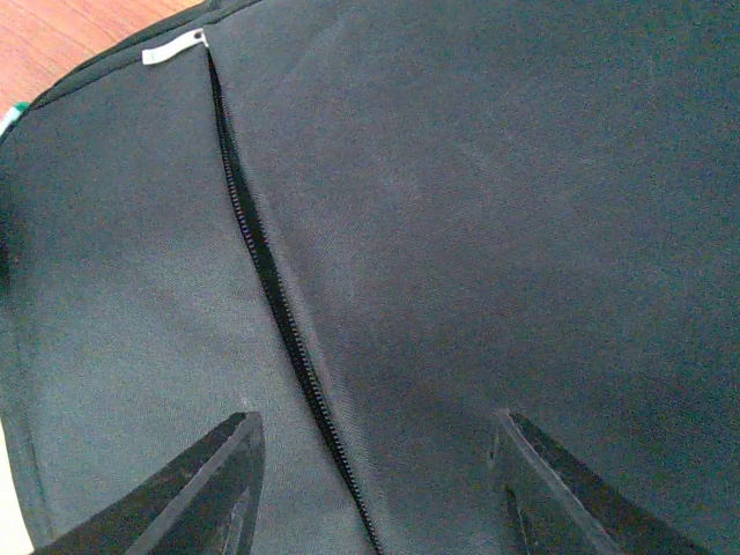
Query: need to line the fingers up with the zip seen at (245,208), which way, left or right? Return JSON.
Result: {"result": "left"}
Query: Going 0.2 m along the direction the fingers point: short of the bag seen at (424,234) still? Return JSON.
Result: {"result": false}
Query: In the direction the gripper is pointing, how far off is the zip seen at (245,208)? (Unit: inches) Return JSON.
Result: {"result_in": 3.2}
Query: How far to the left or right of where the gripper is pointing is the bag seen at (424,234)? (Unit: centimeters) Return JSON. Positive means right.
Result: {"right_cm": 1.6}
